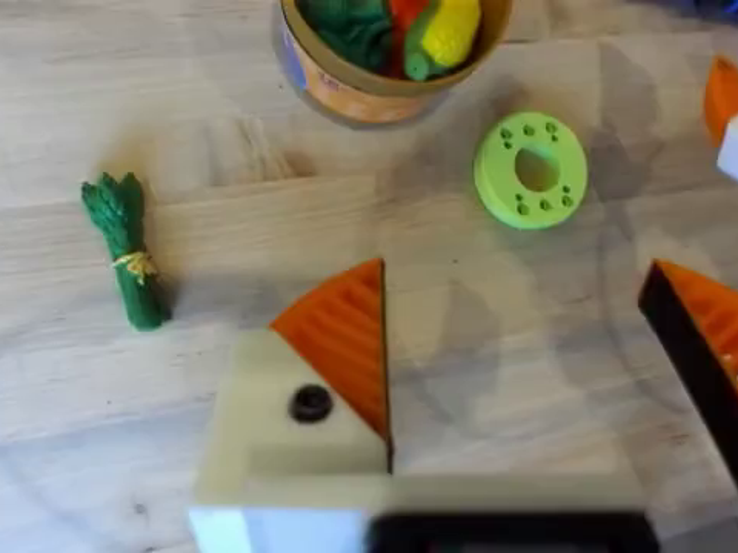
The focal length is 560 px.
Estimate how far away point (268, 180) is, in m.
0.405
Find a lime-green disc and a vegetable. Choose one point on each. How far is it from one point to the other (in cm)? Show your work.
Lime-green disc: pixel (531, 169), depth ≈ 44.0 cm
Vegetable: pixel (125, 269), depth ≈ 35.1 cm
Gap across the image ≈ 29.0 cm
Depth gap = 44.0 - 35.1 = 8.9 cm
Total distance = √(gap across the image² + depth gap²) = √(29.0² + 8.9²) = 30.3 cm
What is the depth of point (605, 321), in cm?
45.3
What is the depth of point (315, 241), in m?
0.405
